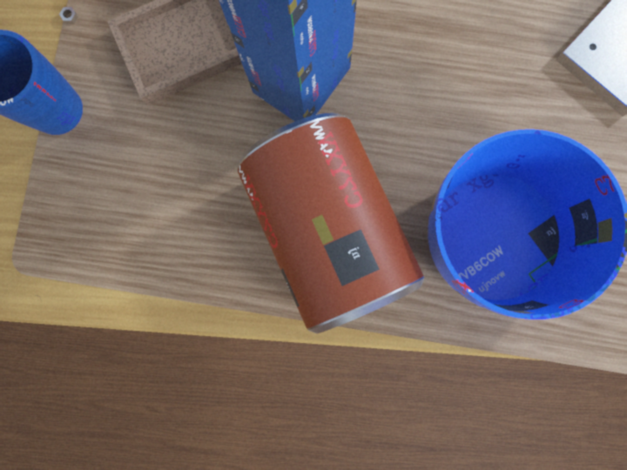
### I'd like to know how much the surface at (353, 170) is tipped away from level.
38°.

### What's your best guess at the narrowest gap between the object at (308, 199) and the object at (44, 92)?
0.12 m.

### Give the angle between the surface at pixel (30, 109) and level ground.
87°.

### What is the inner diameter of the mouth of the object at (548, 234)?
0.10 m.

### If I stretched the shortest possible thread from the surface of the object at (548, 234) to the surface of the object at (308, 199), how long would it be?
0.01 m.

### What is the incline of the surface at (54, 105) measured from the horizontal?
86°.

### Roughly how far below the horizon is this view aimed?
83°.

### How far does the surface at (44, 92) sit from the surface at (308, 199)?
0.17 m.

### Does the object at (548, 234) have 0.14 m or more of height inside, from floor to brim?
No.

